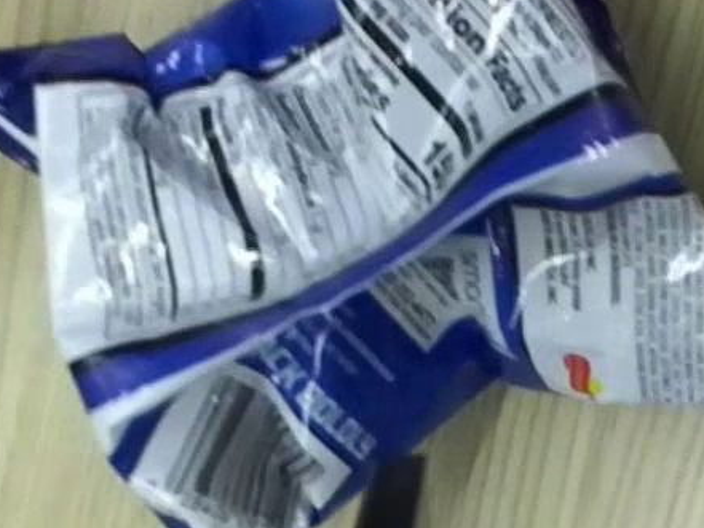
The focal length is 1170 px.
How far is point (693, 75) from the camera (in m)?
0.250
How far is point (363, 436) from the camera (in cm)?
23.7
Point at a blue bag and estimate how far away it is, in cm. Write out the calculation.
Location: (436, 177)
Opposite edges: (69, 367), (638, 104)
Span in the image = sqrt((638 - 69)^2 + (367 - 104)^2) = 627 px
Actual span ≈ 11.3 cm
Depth = focal length * actual span / span in the image = 1170 * 11.3 / 627 = 21.1 cm
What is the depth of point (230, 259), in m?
0.216
